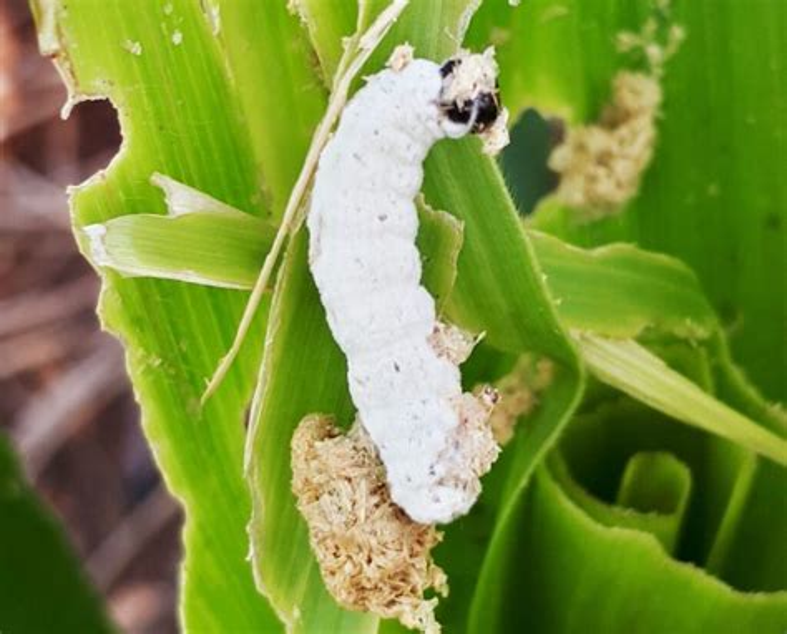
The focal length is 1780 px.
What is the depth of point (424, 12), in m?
0.105
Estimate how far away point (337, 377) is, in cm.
11.0
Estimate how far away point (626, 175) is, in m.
0.130
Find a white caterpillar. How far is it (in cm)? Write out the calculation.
Position in the image: (391, 276)
Endpoints: (397, 50), (414, 518)
Span in the image = sqrt((414 - 397)^2 + (518 - 50)^2) = 468 px
Physical span: about 2.7 cm
Depth = focal length * physical span / span in the image = 1780 * 2.7 / 468 = 10.3 cm
